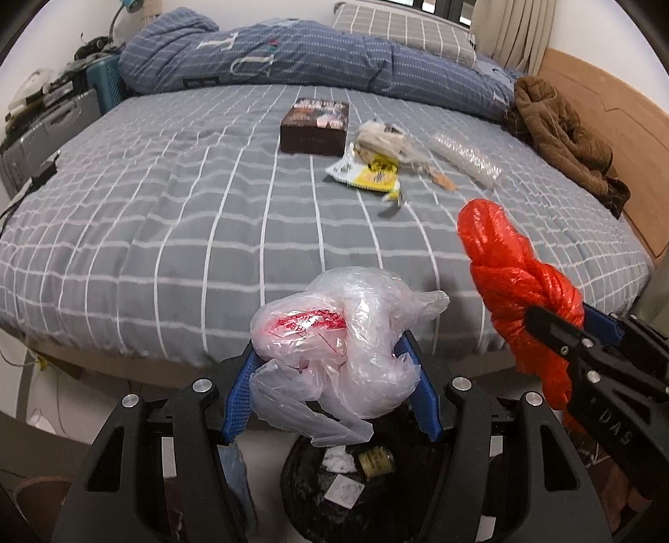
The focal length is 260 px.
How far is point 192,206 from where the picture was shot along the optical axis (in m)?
0.232

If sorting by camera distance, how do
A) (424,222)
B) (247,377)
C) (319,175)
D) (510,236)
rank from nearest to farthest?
(247,377), (510,236), (424,222), (319,175)

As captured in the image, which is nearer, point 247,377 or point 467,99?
point 247,377

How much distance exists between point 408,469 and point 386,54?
115.2 cm

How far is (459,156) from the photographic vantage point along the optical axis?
0.362 m

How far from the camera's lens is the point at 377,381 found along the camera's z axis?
0.071 metres

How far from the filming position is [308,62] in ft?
2.091

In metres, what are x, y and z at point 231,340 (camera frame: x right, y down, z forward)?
(-0.078, 0.052, 0.183)

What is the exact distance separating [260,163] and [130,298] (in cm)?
22.3

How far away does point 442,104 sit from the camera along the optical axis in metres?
0.764

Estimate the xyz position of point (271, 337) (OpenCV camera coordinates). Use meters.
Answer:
(-0.021, 0.022, 0.083)

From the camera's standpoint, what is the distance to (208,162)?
0.935 ft

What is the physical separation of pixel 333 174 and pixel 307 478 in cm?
49.1

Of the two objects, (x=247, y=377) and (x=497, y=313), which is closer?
(x=247, y=377)

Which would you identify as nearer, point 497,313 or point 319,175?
point 497,313

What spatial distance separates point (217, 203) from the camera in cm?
23.3

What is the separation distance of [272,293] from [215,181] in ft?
0.521

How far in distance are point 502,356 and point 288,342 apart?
41.9cm

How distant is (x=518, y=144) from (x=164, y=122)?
1098mm

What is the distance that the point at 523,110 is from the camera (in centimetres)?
66.1

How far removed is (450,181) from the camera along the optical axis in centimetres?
33.6

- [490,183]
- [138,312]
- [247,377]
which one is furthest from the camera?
[490,183]

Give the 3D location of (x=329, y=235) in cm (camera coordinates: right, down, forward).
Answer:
(-0.5, -3.1, 22.5)
